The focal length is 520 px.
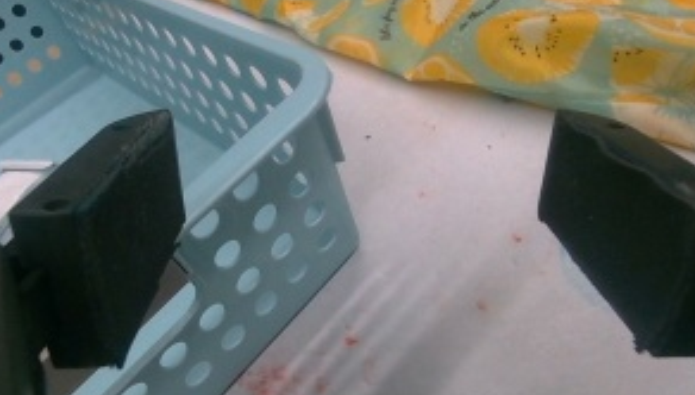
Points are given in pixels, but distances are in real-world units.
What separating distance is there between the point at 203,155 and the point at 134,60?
0.209ft

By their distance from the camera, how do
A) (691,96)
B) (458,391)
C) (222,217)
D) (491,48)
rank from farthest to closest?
(491,48) > (691,96) > (458,391) > (222,217)

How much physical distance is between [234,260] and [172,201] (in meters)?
0.048

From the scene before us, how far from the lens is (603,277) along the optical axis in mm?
93

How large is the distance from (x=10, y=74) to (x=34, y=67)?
15 mm

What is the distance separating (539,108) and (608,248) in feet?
0.461

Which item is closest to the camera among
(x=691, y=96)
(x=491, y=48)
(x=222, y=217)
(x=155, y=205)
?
(x=155, y=205)

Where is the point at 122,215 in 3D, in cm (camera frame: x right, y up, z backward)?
(-3.5, -0.3, -8.0)

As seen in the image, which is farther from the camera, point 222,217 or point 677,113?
point 677,113

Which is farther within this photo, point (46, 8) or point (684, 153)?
point (46, 8)

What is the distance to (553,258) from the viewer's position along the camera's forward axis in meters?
0.176

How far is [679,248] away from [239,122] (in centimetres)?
16.4

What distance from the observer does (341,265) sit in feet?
0.639

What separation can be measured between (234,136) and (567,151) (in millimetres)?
154

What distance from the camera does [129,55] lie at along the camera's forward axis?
25.9 cm

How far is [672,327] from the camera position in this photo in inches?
3.11

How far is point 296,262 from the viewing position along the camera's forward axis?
169mm

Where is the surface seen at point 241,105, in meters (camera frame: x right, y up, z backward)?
(-0.039, 0.034, -0.189)

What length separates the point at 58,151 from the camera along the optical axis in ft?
0.959

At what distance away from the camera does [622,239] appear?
8.7cm

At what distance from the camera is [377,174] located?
21.9 centimetres

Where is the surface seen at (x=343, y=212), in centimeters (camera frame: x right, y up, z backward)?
(-0.1, -0.5, -17.7)

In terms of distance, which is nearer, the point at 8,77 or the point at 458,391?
the point at 458,391
